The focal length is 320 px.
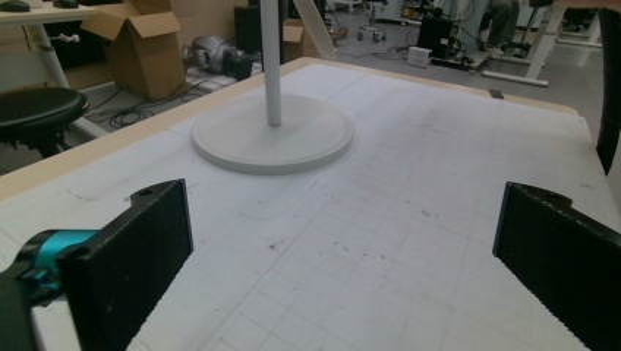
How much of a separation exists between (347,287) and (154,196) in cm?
18.5

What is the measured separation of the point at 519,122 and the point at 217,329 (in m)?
0.523

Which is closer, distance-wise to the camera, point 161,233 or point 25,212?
point 161,233

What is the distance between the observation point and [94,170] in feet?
1.116

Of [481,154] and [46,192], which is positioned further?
[481,154]

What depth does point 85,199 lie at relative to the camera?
0.300 metres

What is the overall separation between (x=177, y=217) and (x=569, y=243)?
92 millimetres

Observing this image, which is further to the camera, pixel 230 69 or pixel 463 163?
pixel 230 69

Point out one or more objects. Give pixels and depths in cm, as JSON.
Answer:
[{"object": "pole", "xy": [271, 66], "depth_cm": 37.6}]

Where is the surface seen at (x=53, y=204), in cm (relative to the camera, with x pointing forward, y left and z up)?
(29.3, 23.9, -2.6)

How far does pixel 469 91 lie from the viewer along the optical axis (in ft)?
2.080

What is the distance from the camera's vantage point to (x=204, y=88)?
2309 millimetres

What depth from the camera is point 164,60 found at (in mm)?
2089

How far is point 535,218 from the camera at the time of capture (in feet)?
0.255

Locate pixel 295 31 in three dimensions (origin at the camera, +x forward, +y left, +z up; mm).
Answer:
(2495, 123, 1137)

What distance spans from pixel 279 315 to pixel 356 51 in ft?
11.804

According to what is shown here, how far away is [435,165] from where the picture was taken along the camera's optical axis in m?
0.377

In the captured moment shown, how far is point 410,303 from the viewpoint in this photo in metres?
0.222
